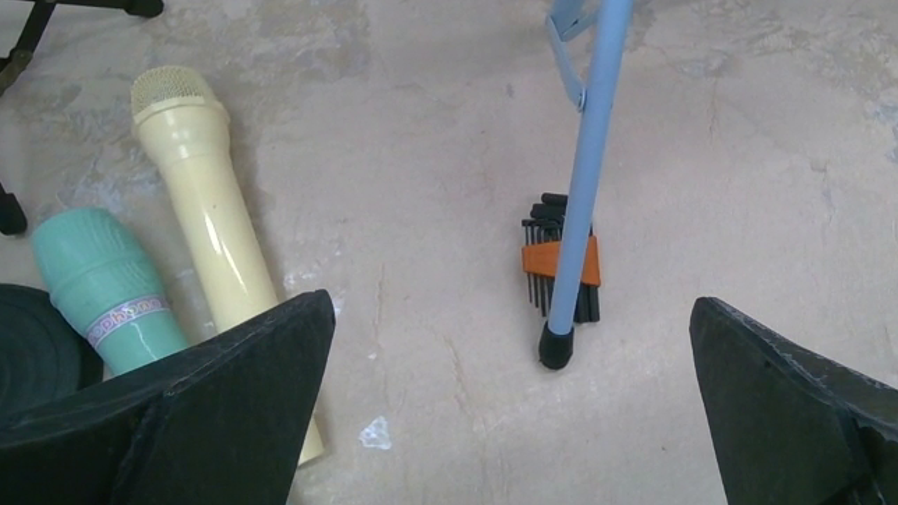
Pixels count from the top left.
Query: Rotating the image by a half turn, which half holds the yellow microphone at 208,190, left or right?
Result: Right.
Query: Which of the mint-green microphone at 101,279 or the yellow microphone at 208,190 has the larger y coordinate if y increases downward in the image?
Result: The mint-green microphone.
